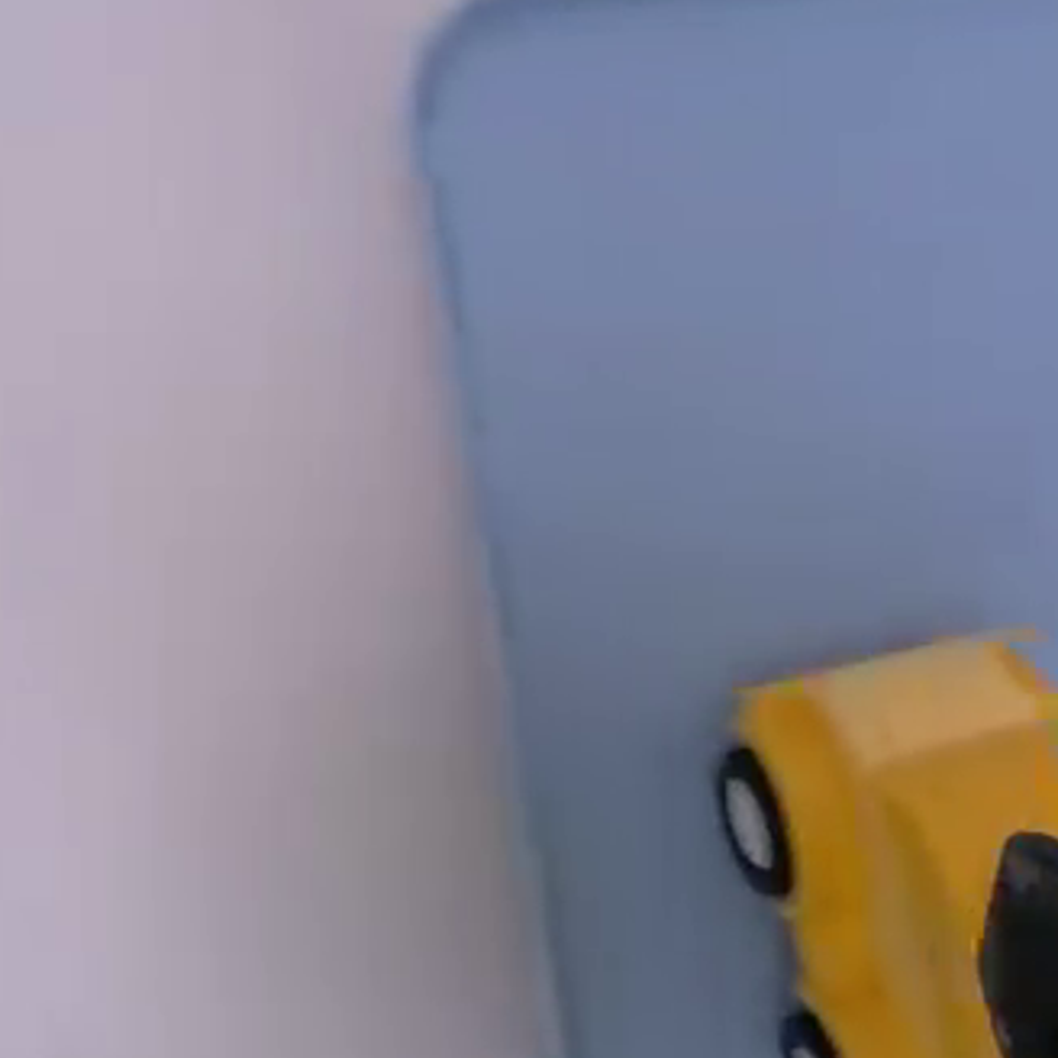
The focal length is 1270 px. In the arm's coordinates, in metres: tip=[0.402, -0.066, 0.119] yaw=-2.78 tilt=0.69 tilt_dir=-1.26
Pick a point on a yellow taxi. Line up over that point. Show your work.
Yellow taxi: at (901, 872)
Where the gripper would land: (394, 820)
Error right in the picture: about 0.083 m
Error up in the picture: about -0.007 m
Picture right, in the arm's axes = (cos(yaw), sin(yaw)) = (cos(-2.78), sin(-2.78)) = (-0.935, -0.354)
Picture up, in the arm's axes = (-sin(yaw), cos(yaw)) = (0.354, -0.935)
Move = error right * picture right + error up * picture up = 0.083 * (-0.935, -0.354) + (-0.007) * (0.354, -0.935) = (-0.080, -0.023) m
Goal = tip + move = (0.402, -0.066) + (-0.080, -0.023) = (0.322, -0.089) m
Distance to move = sqrt((-0.080)^2 + (-0.023)^2) = 0.083 m
Already lined up (within 0.02 m)? 0.083 >= 0.02, so no
